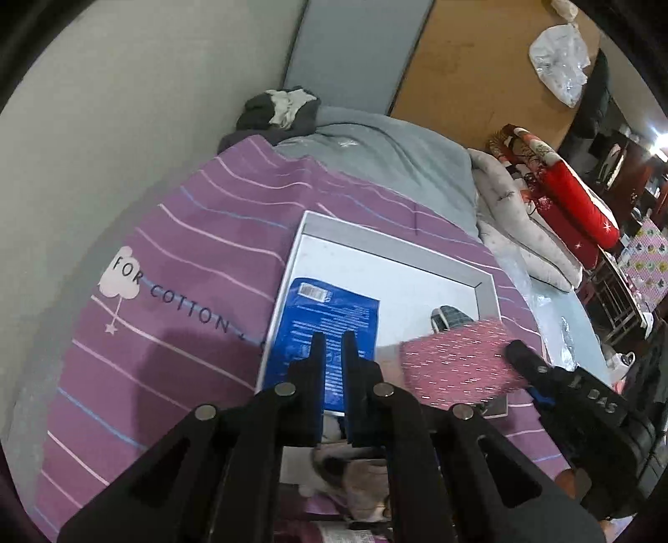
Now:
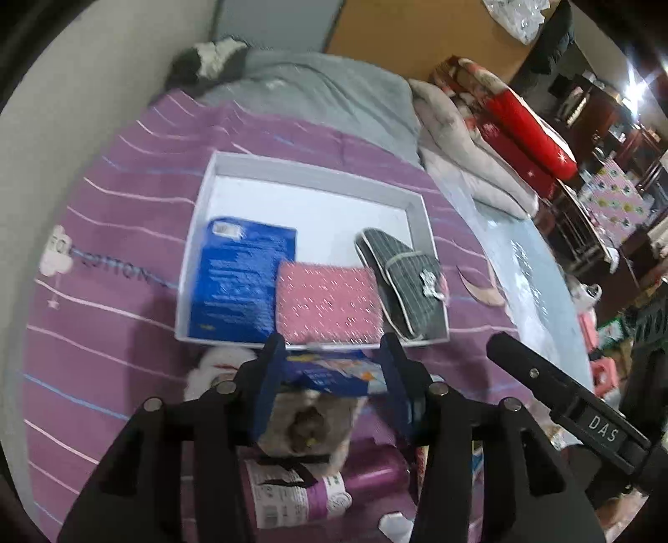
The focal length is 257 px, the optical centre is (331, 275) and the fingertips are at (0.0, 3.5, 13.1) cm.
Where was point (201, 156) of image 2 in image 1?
[285, 210]
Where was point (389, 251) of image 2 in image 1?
[463, 329]
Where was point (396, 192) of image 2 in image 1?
[468, 270]
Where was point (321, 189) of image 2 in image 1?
[398, 260]
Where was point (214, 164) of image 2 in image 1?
[303, 224]
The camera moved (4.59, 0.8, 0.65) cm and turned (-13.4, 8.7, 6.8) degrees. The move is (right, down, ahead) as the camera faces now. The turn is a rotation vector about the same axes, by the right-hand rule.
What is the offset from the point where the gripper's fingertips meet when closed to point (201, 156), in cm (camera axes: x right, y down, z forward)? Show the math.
Same point in image 1: (285, 210)
Lens distortion: too large to triangulate
Depth ≈ 25.3 cm
Right of the camera ≈ -15.3 cm
Down from the camera ≈ -14.1 cm
Offset = (right, down, depth) - fingertips = (-15.3, -14.1, 25.3) - (0.0, 3.5, 13.1) = (-15.3, -17.6, 12.2) cm
Between the fingers? no
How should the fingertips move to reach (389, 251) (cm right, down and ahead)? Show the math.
Same point in image 1: (463, 329)
Lens distortion: too large to triangulate
Depth ≈ 26.4 cm
Right of the camera ≈ 6.2 cm
Down from the camera ≈ -2.5 cm
Offset = (right, down, depth) - fingertips = (6.2, -2.5, 26.4) - (0.0, 3.5, 13.1) = (6.2, -6.0, 13.3) cm
Between the fingers? no
